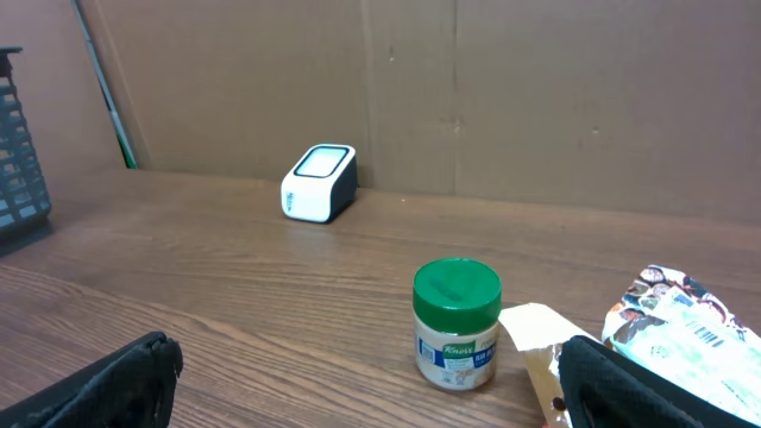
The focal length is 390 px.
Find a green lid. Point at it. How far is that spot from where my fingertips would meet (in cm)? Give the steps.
Where the fingertips would meet: pixel (376, 353), depth ≈ 9.5 cm
Green lid: pixel (458, 287), depth ≈ 28.4 cm
Forward = object depth − fingertip depth = 28.4 − 9.5 = 18.9 cm
Right of the fingertips ≈ 6.0 cm
Down from the fingertips ≈ 2.0 cm
Distance = √(forward² + right² + down²) = √(18.9² + 6.0² + 2.0²) = 19.9 cm
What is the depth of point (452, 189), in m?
0.640
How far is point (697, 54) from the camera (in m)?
0.447
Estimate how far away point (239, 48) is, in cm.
70.9
